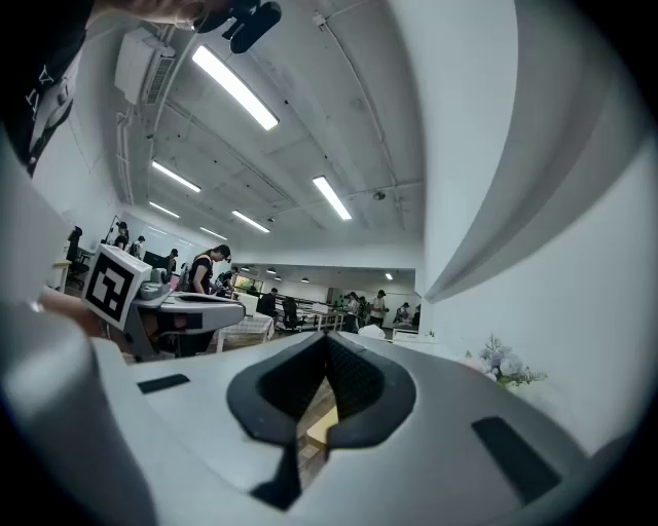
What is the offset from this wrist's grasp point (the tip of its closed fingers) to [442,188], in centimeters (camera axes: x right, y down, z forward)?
(82.9, -54.2, 79.7)

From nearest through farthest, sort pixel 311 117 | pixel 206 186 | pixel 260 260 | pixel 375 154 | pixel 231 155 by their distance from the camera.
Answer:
1. pixel 311 117
2. pixel 375 154
3. pixel 231 155
4. pixel 206 186
5. pixel 260 260

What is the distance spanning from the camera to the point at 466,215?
0.500m

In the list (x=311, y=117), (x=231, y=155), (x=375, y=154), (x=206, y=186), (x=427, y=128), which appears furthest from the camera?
(x=206, y=186)

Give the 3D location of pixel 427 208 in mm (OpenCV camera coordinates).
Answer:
(1488, -731, 2023)

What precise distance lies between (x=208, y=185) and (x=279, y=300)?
3.797 meters

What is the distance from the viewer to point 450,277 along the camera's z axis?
117.7 cm

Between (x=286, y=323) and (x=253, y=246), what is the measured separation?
347.5 centimetres

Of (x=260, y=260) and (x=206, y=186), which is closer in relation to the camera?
(x=206, y=186)

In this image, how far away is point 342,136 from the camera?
1.805m

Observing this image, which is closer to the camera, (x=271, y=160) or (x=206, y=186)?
(x=271, y=160)

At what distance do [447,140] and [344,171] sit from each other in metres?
2.044

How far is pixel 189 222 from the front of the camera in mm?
4679

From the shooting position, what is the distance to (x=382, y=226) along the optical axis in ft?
12.532

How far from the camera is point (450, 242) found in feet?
2.622

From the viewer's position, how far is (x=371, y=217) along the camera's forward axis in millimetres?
3542

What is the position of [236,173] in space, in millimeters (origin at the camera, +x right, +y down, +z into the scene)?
(-1977, -1845, 2887)

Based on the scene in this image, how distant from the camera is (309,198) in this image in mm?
3427

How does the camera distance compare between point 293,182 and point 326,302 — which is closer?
point 293,182

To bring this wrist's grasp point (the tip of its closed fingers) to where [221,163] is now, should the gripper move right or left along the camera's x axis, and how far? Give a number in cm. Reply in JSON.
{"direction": "left", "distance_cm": 223.8}

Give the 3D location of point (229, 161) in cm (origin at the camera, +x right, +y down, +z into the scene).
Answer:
(-199.8, -195.9, 258.7)

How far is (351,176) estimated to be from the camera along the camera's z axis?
8.093 ft

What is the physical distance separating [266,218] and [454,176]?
4.922 m

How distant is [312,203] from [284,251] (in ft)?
7.250

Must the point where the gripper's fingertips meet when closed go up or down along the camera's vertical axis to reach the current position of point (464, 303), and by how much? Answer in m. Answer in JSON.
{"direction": "down", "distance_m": 0.288}

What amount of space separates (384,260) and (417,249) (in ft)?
2.741

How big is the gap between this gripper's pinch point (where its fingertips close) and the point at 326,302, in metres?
4.818
